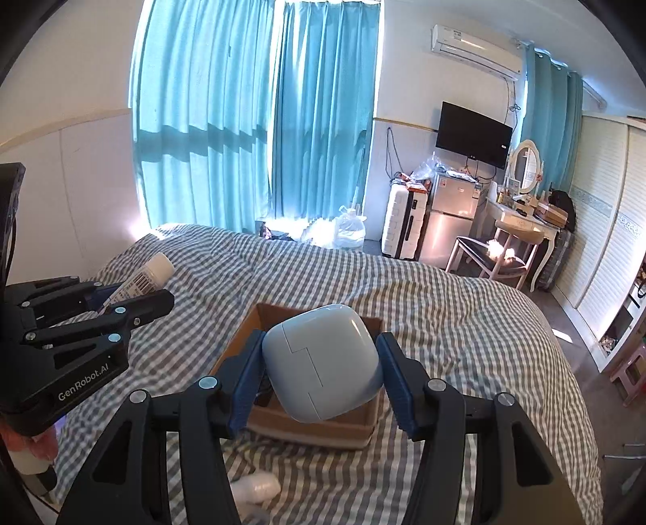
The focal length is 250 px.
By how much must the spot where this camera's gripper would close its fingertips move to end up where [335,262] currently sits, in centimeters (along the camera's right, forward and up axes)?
(3.4, 57.3, 6.2)

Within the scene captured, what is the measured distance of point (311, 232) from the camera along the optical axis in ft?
6.707

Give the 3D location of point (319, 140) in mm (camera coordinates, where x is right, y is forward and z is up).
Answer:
(-32, 2134, 1240)

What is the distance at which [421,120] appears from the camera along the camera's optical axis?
1784 mm

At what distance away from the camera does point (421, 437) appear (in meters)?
0.059

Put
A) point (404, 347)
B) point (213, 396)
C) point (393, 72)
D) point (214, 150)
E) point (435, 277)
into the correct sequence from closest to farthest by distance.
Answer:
point (213, 396)
point (404, 347)
point (435, 277)
point (214, 150)
point (393, 72)

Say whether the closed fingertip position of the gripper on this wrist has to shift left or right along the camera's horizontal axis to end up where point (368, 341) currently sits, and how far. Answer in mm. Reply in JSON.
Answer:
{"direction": "right", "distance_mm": 18}

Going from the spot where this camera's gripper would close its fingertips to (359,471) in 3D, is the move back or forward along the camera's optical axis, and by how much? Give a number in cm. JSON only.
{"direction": "forward", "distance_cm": 12.0}

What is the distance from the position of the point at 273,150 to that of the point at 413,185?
1324mm

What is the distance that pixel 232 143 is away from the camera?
149.6cm

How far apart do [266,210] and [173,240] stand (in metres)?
1.847

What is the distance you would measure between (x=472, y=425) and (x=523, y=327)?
0.604 m

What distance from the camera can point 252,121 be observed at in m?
1.668

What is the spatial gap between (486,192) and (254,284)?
7.524 ft

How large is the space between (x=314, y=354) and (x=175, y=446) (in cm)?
32.2

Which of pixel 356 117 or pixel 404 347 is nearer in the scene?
pixel 404 347

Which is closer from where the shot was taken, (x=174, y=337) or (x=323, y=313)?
(x=323, y=313)

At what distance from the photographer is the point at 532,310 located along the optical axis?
557mm

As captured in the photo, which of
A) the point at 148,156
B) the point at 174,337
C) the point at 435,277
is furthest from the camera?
the point at 148,156

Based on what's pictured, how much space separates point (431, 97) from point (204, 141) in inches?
73.68

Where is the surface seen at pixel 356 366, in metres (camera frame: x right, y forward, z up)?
(0.014, 0.095, -0.038)

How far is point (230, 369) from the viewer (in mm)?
81

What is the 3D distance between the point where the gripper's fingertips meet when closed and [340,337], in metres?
0.032

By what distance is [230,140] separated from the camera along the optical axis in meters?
1.453

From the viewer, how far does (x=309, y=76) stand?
1788mm

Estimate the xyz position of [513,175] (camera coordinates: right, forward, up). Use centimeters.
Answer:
(179.6, 170.5, 90.2)

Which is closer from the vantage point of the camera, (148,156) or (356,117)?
(148,156)
